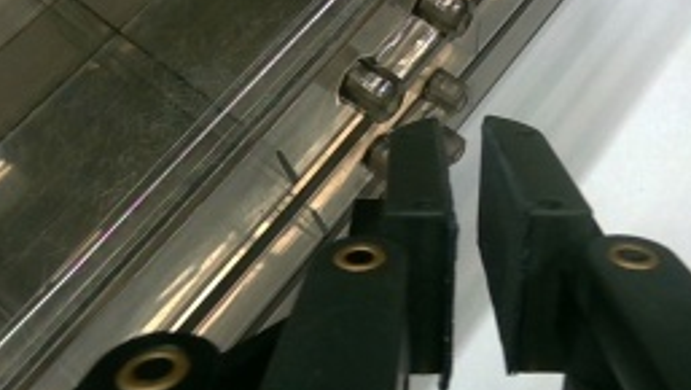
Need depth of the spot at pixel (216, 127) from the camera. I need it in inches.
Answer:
4.2 inches
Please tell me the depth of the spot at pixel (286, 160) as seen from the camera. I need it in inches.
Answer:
5.0 inches
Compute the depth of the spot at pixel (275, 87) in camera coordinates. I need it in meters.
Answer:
0.111 meters
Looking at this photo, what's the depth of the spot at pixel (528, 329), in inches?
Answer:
3.3 inches
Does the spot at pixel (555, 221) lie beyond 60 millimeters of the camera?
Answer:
yes
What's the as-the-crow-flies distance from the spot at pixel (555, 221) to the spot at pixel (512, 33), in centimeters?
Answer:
13.7 centimeters
